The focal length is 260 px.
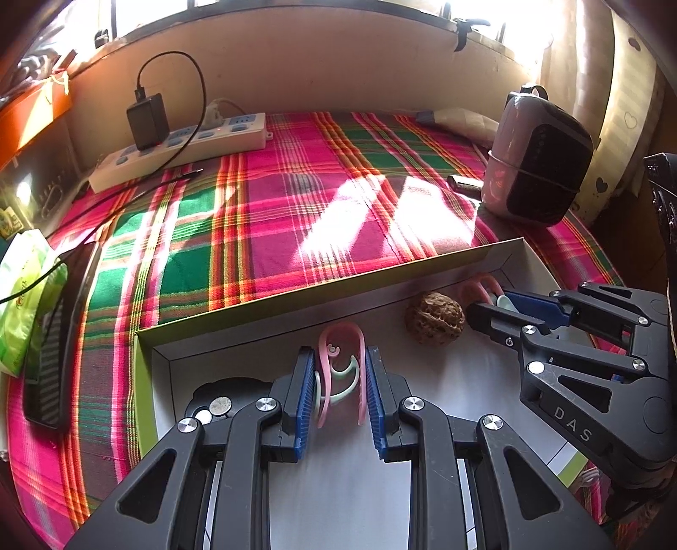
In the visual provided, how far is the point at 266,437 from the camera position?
0.065 metres

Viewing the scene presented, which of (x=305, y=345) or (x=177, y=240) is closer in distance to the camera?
(x=305, y=345)

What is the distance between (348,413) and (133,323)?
143 mm

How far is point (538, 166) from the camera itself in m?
0.159

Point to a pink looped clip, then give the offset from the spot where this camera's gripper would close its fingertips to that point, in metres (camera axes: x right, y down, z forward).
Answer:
(340, 363), offset (0.001, -0.001, -0.017)

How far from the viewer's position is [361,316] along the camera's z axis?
143mm

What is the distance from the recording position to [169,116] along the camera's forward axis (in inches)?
11.03

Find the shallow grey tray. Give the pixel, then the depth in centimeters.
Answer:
(338,493), 9.2 centimeters

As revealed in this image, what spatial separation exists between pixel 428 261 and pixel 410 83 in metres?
0.408

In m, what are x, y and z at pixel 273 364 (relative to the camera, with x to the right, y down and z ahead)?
(-0.033, 0.039, 0.124)

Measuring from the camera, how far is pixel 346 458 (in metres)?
0.102

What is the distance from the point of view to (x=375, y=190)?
0.222 m

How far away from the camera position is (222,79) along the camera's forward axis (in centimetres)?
27.1

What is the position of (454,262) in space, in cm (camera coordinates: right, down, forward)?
(6.7, -1.5, 14.0)

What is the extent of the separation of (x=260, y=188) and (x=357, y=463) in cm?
21.6

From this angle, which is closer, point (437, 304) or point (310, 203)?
point (437, 304)

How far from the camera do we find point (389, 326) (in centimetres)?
14.2

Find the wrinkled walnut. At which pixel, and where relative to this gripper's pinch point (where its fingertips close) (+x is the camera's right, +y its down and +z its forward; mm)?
(434,317), offset (48, -20, -9)

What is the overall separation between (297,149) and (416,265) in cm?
21.6

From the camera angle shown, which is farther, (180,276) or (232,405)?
(180,276)
